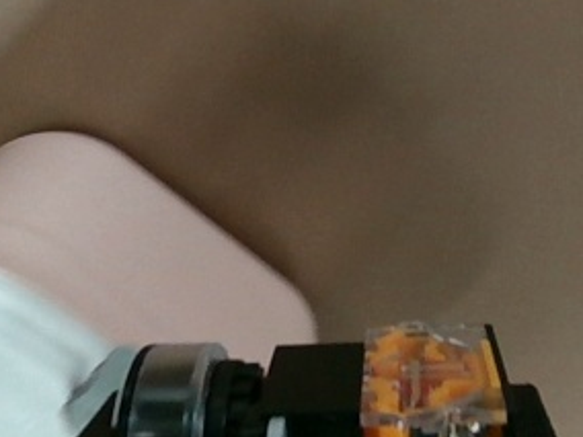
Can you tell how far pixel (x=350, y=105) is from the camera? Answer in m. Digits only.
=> 0.372
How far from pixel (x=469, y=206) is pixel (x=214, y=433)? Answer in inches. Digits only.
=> 11.2
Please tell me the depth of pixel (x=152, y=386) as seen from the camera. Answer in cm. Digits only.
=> 14.1
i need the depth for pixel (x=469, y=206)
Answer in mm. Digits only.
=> 397
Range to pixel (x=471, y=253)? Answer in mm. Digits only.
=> 414
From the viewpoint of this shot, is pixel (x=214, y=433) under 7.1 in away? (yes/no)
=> Yes.
